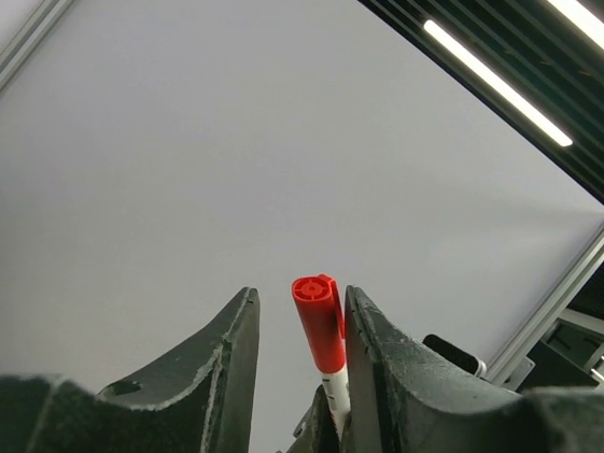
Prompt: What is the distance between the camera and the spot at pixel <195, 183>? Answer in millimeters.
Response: approximately 835 mm

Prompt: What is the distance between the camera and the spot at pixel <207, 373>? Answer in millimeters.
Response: approximately 78 mm

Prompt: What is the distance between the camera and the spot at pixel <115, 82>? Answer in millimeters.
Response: approximately 831 mm

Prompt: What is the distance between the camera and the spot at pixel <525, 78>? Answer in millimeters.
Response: approximately 2766 mm

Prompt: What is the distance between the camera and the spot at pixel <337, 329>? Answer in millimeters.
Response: approximately 150 mm

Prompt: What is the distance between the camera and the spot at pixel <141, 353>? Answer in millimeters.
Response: approximately 834 mm

